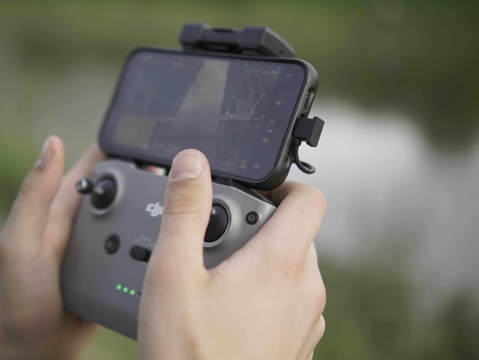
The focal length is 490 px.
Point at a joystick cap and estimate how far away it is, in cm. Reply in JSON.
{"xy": [216, 224], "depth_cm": 28.1}
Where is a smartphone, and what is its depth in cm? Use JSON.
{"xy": [210, 110], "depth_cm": 32.2}
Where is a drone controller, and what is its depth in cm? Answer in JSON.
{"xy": [141, 189], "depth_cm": 32.9}
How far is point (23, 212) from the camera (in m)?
0.32
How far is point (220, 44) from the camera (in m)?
0.35
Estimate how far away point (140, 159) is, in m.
0.35
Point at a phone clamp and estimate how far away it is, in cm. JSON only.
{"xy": [234, 41], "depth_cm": 33.7}
